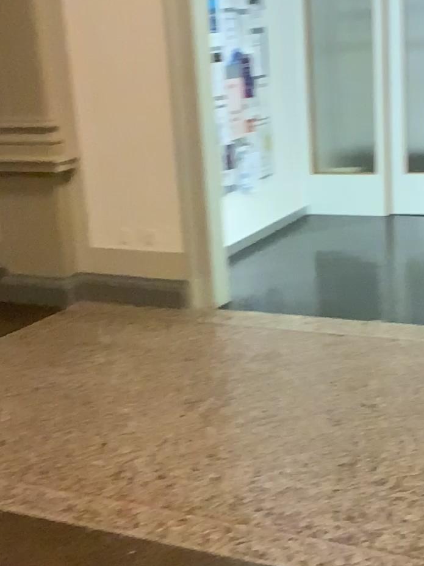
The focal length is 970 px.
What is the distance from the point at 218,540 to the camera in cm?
299

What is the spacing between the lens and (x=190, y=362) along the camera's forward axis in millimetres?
4659

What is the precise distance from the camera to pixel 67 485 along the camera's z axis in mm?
3451

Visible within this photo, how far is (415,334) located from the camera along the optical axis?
4.80m

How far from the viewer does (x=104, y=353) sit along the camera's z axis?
4868 millimetres

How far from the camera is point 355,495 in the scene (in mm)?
3214

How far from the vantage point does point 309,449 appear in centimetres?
361
